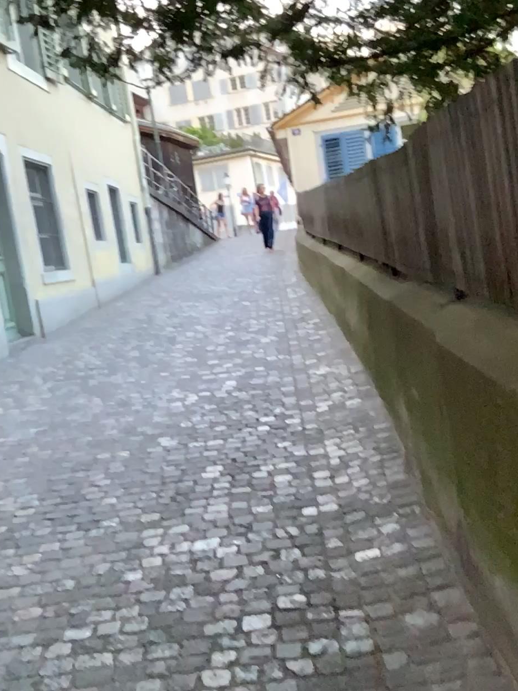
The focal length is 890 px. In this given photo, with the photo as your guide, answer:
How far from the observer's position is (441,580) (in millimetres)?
2980

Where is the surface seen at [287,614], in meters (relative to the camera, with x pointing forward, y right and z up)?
(2.93, 0.10, -0.89)

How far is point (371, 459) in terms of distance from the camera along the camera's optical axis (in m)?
4.36

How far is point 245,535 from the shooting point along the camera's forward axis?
3.65 metres

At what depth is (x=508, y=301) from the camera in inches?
99.6

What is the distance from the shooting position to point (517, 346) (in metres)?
2.21

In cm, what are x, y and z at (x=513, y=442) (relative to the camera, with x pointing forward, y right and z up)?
(203, 58, -22)

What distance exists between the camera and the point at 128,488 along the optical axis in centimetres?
444

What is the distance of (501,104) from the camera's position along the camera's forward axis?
84.5 inches

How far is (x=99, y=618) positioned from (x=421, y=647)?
1126mm

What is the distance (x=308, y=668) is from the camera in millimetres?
2589

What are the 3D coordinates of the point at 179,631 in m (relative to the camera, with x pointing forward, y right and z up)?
(2.91, -0.26, -0.94)

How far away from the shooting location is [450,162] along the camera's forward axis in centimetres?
285
